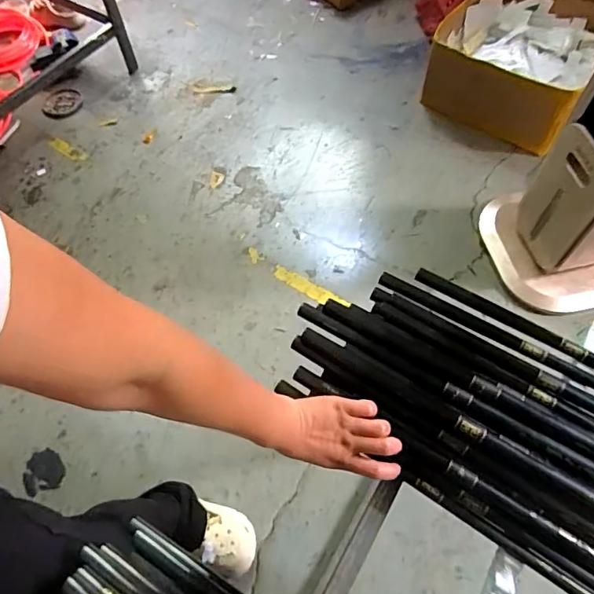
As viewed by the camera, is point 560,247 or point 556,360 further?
point 560,247

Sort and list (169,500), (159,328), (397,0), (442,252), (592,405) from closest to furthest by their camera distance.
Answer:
(159,328) < (592,405) < (169,500) < (442,252) < (397,0)

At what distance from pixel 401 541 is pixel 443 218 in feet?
2.675

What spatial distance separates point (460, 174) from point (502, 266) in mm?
352

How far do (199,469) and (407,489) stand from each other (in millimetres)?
454

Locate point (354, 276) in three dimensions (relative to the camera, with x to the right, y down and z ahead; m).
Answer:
(0.150, -0.055, 1.249)

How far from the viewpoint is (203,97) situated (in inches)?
62.41

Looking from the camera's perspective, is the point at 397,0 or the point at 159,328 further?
the point at 397,0

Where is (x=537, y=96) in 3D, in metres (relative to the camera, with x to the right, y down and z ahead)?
(0.658, -0.553, 1.330)

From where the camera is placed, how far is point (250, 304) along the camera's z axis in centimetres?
122.2

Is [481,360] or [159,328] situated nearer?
[159,328]

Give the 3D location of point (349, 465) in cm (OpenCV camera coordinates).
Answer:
(5.5, 18.0, 50.5)

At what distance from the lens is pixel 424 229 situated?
1.283 meters

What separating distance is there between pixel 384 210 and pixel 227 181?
481 mm

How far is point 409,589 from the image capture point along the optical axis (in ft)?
3.048

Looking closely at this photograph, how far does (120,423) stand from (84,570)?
65.0 centimetres

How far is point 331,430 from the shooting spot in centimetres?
50.3

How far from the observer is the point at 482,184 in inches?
56.39

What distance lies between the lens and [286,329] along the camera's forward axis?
1.182 meters

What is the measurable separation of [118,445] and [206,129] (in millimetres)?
1026

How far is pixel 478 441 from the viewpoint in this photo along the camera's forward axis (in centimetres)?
52.2

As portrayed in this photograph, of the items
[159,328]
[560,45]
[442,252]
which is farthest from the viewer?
[560,45]

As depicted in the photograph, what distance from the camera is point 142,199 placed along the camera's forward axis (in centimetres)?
143.6
